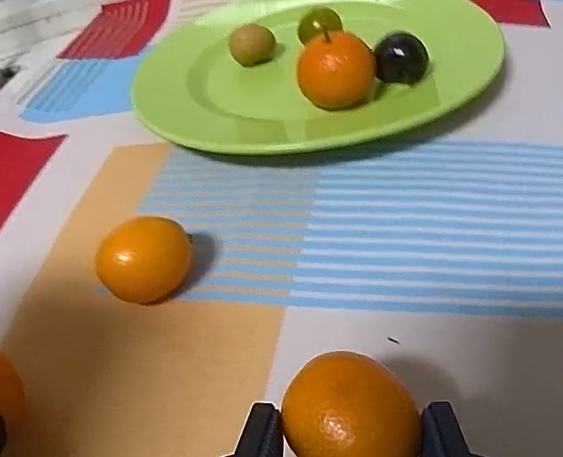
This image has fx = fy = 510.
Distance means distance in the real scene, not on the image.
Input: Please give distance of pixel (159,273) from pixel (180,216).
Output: Around 2.0 in
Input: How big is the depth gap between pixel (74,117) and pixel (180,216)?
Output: Around 3.9 in
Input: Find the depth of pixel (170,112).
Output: Around 10.4 in
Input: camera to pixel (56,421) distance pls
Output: Around 6.5 in
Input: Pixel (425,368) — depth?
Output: Around 6.0 in
